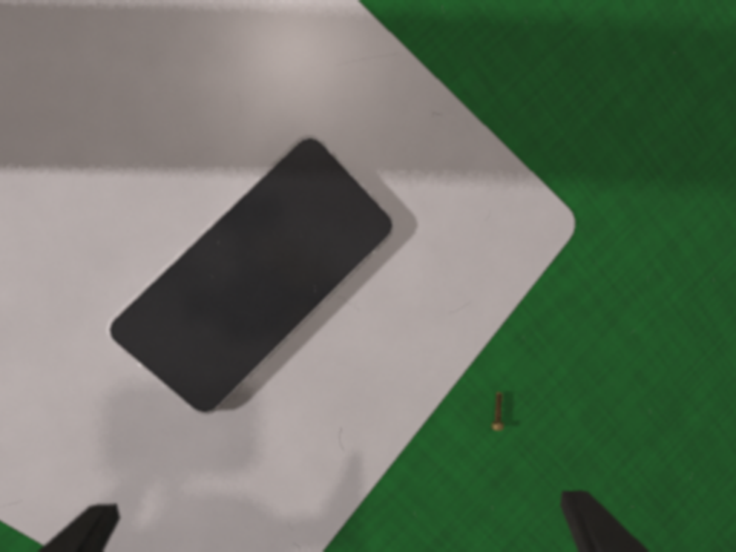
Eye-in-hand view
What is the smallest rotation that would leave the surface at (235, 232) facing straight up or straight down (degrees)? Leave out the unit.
0
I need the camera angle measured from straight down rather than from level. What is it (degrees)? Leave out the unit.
13
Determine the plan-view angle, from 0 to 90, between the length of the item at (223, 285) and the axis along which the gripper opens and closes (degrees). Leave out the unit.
43
